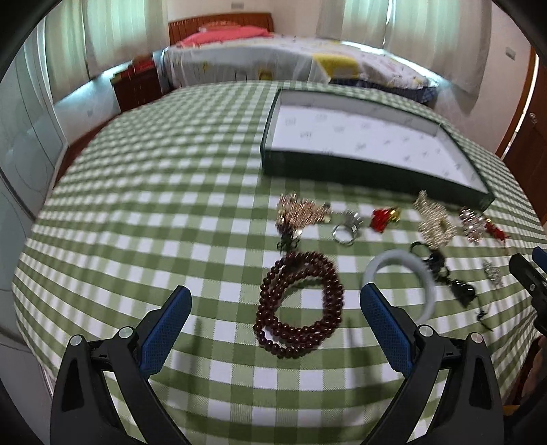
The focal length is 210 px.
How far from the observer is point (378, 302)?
3.54 inches

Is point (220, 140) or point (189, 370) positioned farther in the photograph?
point (220, 140)

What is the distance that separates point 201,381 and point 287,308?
78mm

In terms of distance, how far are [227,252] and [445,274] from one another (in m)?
0.197

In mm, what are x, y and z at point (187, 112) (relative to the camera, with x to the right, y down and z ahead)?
(-165, -216, 322)

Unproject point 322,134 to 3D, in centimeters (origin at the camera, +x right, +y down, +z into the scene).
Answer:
(6.3, -13.1, 26.4)

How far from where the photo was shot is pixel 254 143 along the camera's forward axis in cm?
24.9

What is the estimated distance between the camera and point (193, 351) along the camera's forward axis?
4.51 inches

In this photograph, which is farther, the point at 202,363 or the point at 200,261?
the point at 200,261

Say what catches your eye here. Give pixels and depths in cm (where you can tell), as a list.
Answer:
- silver ring (347, 231)
- gold bell (385, 217): 17.1 cm
- pale jade-coloured bangle (399, 270)
- gold-toned beaded ornament (301, 212): 18.2 cm

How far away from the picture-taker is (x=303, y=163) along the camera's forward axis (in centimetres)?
19.0

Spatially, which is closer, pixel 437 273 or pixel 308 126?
pixel 437 273

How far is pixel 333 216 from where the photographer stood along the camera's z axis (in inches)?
7.18

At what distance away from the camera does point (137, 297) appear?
133mm

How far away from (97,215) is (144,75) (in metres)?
2.011

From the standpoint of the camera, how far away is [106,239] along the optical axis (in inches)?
6.37

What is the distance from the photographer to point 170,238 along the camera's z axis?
0.544 ft

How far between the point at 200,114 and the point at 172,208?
225 millimetres
